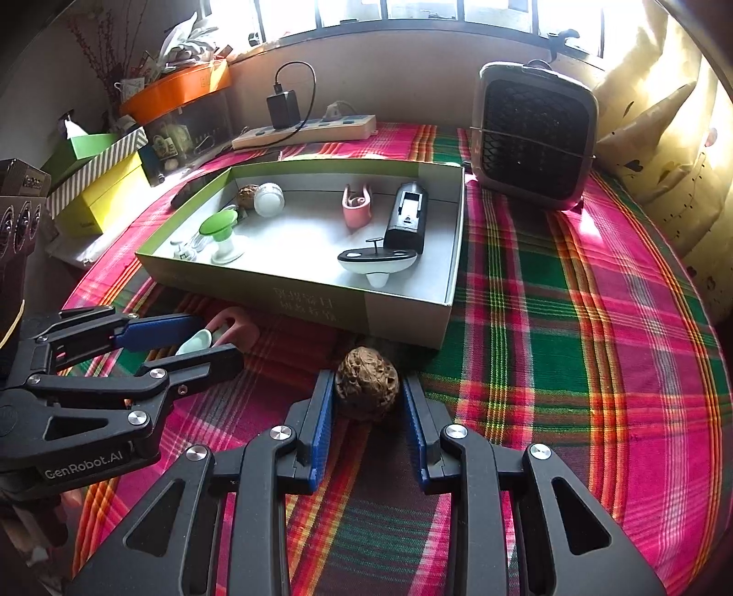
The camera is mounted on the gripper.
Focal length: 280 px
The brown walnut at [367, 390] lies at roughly 4 inches from the camera.
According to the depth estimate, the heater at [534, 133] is 7 inches from the camera.
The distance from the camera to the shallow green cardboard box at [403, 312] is 5 inches.
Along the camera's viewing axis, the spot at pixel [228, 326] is 5 inches out.
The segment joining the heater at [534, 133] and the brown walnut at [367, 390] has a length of 9 inches.
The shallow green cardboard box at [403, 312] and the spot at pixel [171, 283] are 7 inches apart.
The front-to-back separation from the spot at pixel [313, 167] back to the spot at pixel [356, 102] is 9 inches.
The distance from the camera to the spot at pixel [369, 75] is 16 inches.
